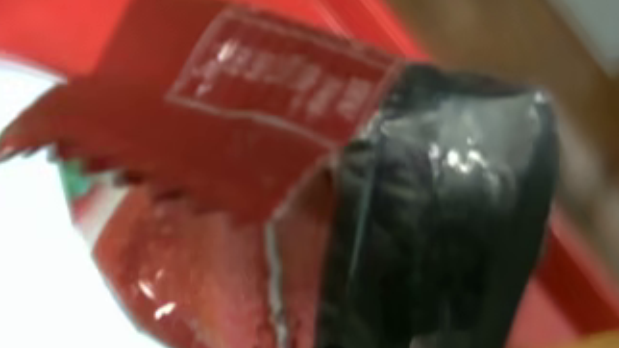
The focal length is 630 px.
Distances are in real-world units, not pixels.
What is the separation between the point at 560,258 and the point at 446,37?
10.1cm

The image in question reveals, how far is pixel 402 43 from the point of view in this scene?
0.801 ft

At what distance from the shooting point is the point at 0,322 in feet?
0.653

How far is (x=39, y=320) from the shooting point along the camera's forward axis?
201 mm

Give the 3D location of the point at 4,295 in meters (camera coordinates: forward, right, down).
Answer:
(0.201, -0.098, 0.039)

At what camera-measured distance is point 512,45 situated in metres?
0.268

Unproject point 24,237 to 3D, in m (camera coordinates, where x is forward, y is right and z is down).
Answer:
(0.207, -0.094, 0.021)

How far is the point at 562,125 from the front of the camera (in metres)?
0.263

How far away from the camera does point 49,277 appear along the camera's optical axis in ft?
0.673

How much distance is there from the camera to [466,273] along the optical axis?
0.098 metres

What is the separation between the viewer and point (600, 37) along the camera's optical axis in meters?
0.264

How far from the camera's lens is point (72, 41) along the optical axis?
22.8 cm

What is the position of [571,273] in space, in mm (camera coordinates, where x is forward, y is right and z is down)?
(231, 97, 37)
